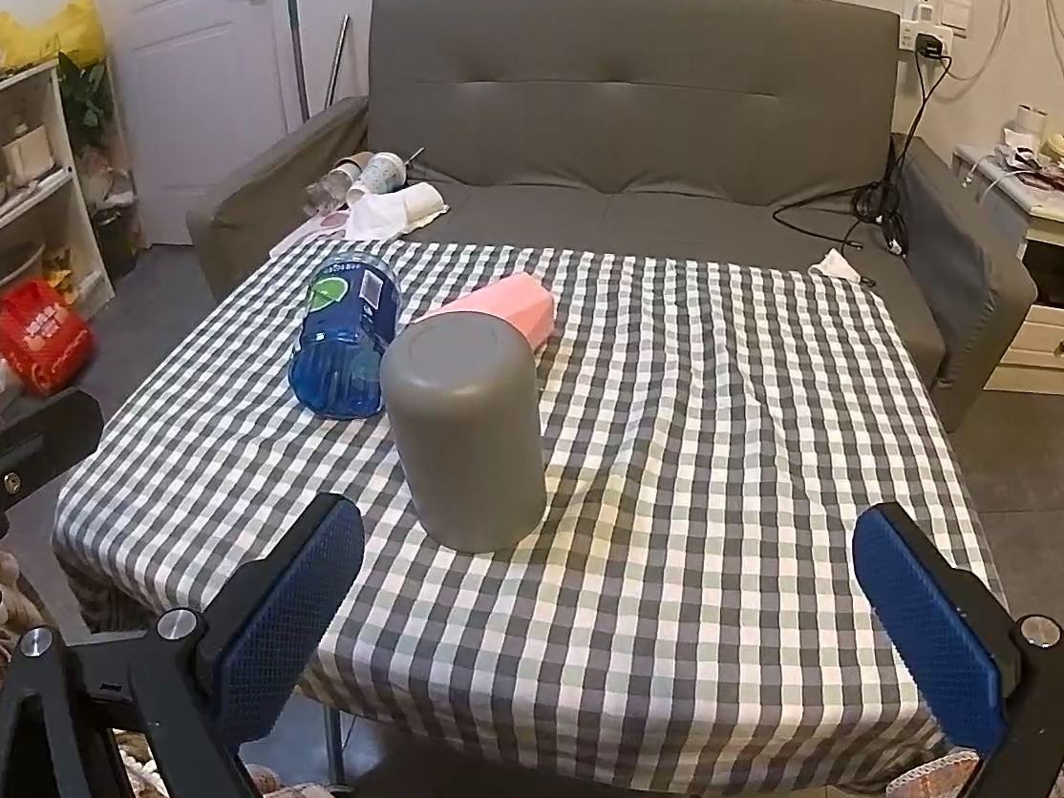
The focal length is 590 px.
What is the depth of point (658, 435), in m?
0.34
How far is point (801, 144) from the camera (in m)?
1.12
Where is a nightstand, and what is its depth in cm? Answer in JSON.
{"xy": [1053, 338], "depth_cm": 105.3}
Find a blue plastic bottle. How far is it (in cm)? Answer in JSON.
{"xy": [353, 295], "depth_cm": 34.5}
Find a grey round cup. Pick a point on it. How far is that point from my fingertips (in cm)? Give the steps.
Where the fingertips would meet: at (618, 493), depth ≈ 12.9 cm
Grey round cup: at (459, 376), depth ≈ 22.8 cm
Ahead = object depth - fingertip depth = 22.8 - 12.9 = 9.9 cm
Right of the fingertips ≈ -6.2 cm
Down from the fingertips ≈ -1.8 cm
Straight-line distance = √(ahead² + right² + down²) = √(9.9² + (-6.2)² + (-1.8)²) = 11.8 cm
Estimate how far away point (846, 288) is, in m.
0.50
